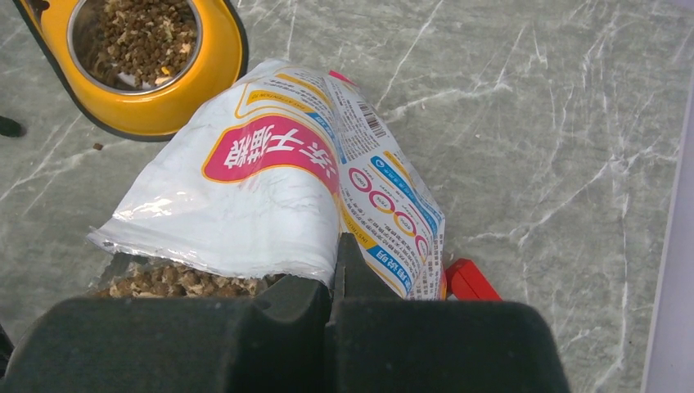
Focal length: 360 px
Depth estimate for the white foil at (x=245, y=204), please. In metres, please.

0.140 metres

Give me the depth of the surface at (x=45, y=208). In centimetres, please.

39.5 centimetres

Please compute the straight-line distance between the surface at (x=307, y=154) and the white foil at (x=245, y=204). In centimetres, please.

3.2 centimetres

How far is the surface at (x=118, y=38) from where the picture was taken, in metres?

0.402 metres

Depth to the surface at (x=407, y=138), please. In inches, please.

17.2 inches

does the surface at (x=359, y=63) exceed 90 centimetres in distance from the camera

no

